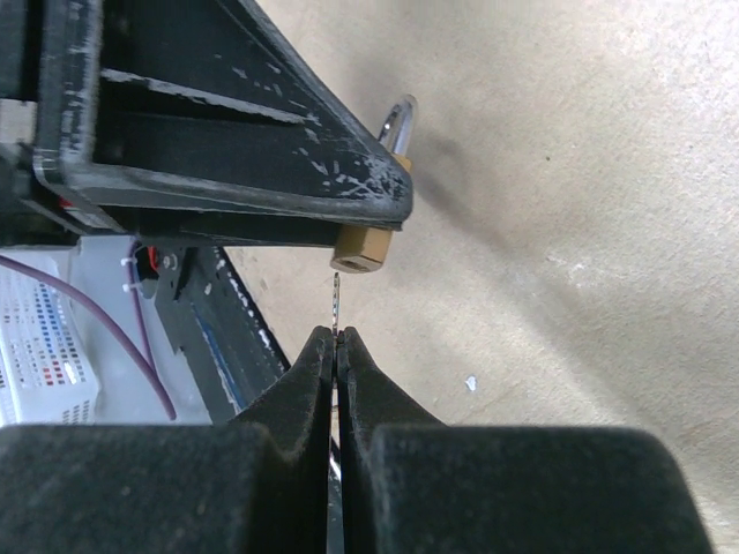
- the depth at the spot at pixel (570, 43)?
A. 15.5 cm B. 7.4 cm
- A
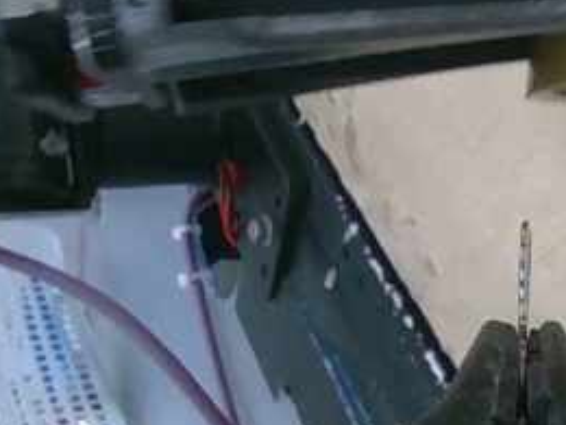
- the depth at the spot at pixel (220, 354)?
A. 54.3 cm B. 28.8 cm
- A
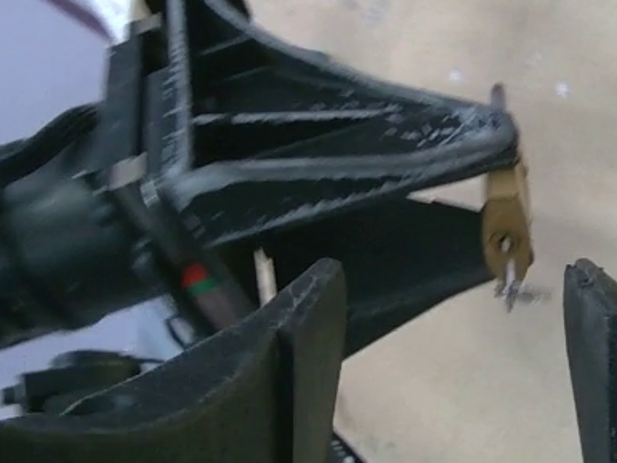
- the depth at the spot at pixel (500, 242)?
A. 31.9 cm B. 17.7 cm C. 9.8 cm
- B
